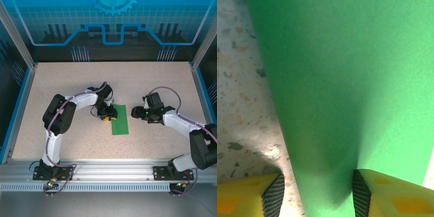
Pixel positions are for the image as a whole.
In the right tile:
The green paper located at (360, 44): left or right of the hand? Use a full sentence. Relative to the end effector, the green paper located at (360, 44) falls on the right.
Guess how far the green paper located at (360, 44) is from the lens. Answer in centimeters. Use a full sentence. By my estimate, the green paper located at (360, 44) is 7.2 centimeters from the camera.
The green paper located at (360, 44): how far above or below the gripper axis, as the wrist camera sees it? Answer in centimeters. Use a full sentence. In the end effector frame, the vertical misalignment between the approach axis and the green paper located at (360, 44) is 5.4 centimeters up.
